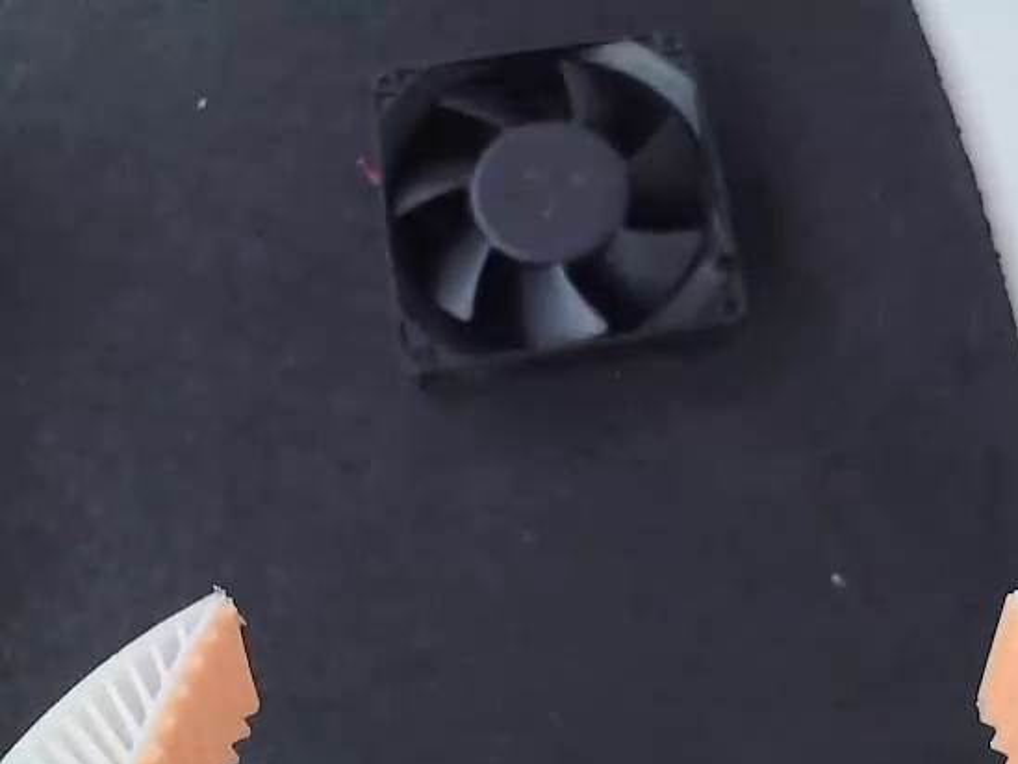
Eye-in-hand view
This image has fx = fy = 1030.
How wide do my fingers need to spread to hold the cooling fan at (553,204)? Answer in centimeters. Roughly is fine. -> 9 centimeters.
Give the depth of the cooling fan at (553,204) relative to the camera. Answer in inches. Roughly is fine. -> 11 inches.
